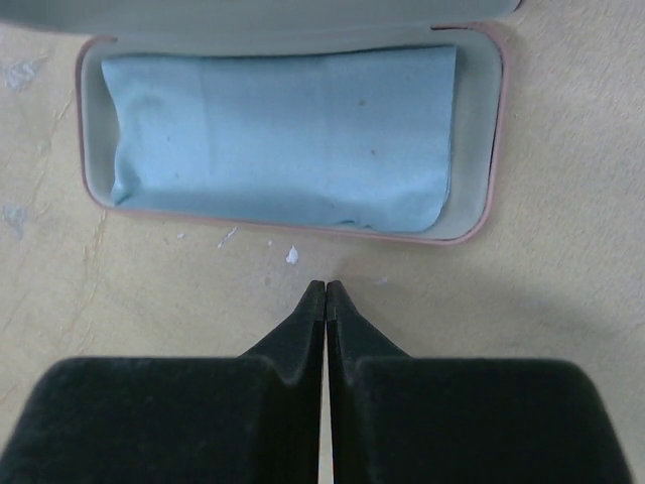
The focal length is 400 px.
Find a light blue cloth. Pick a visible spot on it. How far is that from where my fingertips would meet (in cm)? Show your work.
Where the fingertips would meet: pixel (326, 289), depth ≈ 15.0 cm
Light blue cloth: pixel (314, 140), depth ≈ 14.9 cm
Forward = object depth - fingertip depth = 14.9 - 15.0 = -0.1 cm
Right of the fingertips ≈ -0.4 cm
Down from the fingertips ≈ -5.6 cm
Distance = √(forward² + right² + down²) = √((-0.1)² + (-0.4)² + (-5.6)²) = 5.6 cm
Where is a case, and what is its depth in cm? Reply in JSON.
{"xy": [280, 34], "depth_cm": 14.0}
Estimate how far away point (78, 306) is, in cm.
20.0
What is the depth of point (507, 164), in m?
0.135
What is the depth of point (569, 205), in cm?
13.2
